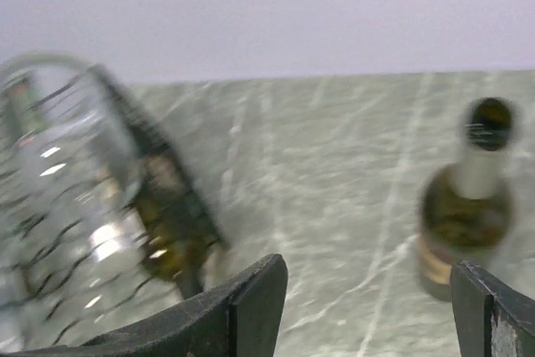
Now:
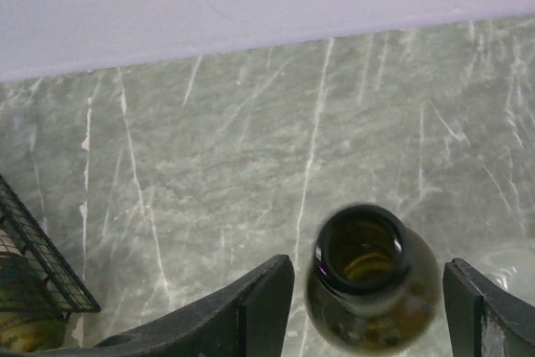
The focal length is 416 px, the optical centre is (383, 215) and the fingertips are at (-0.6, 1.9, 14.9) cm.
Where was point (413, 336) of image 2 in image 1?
[489, 243]
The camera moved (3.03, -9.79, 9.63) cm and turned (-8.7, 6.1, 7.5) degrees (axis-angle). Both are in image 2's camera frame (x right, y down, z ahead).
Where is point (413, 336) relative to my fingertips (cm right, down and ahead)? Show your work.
Same point in image 1: (489, 243)
Lens distortion: small
Without the rotation = (489, 243) rotated by (8.7, -6.1, -7.5) degrees = (442, 169)
Shift in y = 169 - 336 = -167 px
Pixels from centre = 169 - 215 = -46 px
Depth = (focal length × move down - pixels from centre × move ahead) / shift = (416 × (-9.79) - (-46) × 9.63) / (-167) = (-4072.64 - (-442.98)) / (-167) = -3629.66 / (-167) = 21.7 cm
Right of the camera = (x - centre x) × depth / focal length = (413 - 383) × 21.7 / 416 = 1.6 cm
Down from the camera = (y - centre y) × depth / focal length = (336 - 215) × 21.7 / 416 = 6.3 cm
Offset = (right, down, depth) - fingertips = (1.6, 6.3, 21.7) - (-0.6, 1.9, 14.9) = (2.2, 4.4, 6.8) cm
Would closing now pinch that exact spot? no
